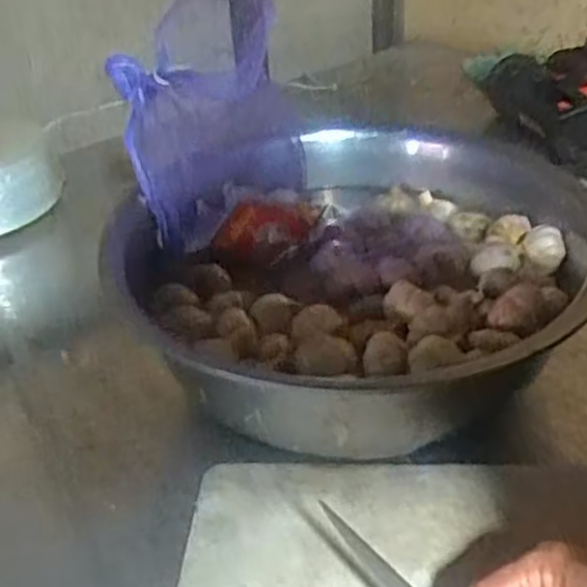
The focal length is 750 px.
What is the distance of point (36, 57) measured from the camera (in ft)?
4.196

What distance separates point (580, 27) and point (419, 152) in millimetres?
766

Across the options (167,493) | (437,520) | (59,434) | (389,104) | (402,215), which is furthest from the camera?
(389,104)

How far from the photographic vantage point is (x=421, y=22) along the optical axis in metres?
1.609

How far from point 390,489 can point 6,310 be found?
1.746 feet

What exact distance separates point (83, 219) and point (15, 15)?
1.291 ft

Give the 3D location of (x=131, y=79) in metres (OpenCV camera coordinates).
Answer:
(-0.151, -0.201, 0.713)

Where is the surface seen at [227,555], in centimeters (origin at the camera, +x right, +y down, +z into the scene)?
(-4.9, 19.5, 56.4)

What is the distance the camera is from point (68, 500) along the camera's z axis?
0.655 metres

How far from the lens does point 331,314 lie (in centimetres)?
64.2

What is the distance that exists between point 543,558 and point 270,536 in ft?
0.708

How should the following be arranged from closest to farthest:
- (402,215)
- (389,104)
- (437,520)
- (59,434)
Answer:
(437,520), (59,434), (402,215), (389,104)

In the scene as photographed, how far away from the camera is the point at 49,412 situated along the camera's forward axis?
74.2 cm

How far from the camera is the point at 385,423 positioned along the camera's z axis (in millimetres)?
549

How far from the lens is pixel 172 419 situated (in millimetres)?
697

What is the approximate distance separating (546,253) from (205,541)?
0.395 metres

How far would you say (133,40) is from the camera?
1403 millimetres

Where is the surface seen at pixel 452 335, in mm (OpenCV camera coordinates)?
(124, 33, 583)

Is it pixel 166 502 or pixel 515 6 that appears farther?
pixel 515 6

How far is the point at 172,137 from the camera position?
0.765m

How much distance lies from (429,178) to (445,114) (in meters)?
0.625

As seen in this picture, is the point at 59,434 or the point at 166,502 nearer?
the point at 166,502

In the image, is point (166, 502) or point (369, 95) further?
point (369, 95)
